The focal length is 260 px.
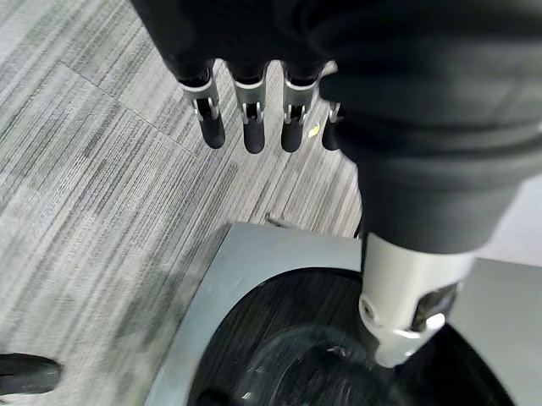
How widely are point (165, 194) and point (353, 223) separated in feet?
2.39

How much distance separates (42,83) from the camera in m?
0.46

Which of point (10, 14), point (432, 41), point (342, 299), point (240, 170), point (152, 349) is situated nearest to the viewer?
point (432, 41)

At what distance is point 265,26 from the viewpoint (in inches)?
2.59

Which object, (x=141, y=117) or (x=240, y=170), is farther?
(x=240, y=170)

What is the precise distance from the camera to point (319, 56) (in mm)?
68

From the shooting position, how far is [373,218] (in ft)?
0.24

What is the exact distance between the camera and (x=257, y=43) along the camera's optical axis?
0.239 ft

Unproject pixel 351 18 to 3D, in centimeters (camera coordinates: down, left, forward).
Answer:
(-3.8, -1.4, 5.1)

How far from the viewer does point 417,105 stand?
5.0cm

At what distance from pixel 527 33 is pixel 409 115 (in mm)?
20

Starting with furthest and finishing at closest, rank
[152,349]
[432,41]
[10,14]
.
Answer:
[152,349]
[10,14]
[432,41]

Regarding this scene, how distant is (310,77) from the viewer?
0.13 metres

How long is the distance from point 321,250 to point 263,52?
38.0 cm

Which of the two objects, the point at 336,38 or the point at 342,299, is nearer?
the point at 336,38

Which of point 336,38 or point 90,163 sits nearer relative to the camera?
point 336,38

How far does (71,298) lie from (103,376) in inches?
7.02

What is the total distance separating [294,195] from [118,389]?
647 mm

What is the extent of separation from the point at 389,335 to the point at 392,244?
0.125ft

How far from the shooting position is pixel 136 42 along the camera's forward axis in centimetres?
54.3

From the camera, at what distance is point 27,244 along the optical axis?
1.498 ft

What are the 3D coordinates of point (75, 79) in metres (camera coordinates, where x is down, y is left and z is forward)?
(-0.256, 0.369, 0.485)

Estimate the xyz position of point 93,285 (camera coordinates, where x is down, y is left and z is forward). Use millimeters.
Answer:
(132, 359, 520)
